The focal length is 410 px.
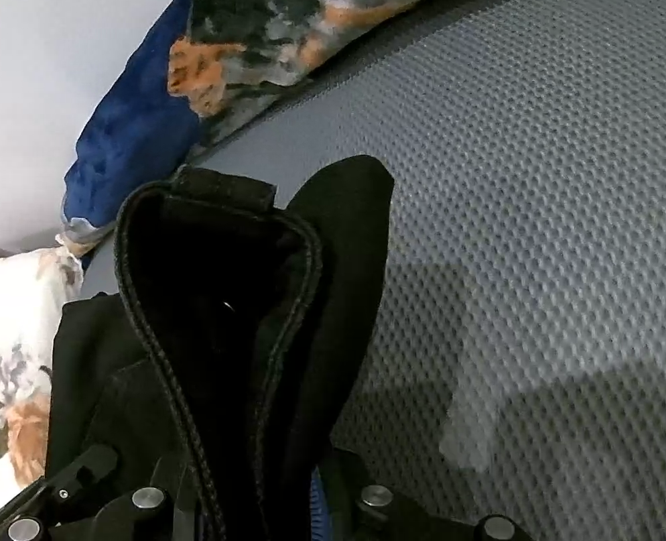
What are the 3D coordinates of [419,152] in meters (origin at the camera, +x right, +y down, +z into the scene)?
(0.049, -0.065, 0.218)

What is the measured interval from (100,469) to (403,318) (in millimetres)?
176

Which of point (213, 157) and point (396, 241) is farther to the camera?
point (213, 157)

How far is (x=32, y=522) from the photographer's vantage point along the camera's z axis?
0.173ft

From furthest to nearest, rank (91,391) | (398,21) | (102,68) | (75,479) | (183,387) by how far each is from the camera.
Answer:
(102,68) → (398,21) → (91,391) → (75,479) → (183,387)

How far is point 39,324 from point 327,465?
62.0 cm

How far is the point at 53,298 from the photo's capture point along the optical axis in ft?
1.753

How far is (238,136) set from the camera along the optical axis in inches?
13.97

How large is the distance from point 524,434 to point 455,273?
77mm

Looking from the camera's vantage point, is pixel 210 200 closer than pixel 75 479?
Yes

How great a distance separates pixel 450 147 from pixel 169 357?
0.584 feet

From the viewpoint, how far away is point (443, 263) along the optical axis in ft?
0.620

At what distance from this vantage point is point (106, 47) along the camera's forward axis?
1.115 feet

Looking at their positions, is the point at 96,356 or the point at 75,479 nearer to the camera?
the point at 75,479

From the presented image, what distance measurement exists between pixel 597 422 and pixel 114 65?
19.47 inches

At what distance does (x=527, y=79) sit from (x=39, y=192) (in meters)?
0.728

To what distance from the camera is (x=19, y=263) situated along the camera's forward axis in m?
0.574

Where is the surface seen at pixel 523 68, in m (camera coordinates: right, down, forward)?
(0.106, -0.108, 0.185)

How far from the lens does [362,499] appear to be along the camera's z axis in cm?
7.6

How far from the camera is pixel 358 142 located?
25.2cm

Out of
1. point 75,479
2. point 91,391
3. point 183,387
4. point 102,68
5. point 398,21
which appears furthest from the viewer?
point 102,68

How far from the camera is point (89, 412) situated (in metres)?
0.190

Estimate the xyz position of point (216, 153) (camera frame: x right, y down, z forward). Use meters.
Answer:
(-0.108, -0.114, 0.374)
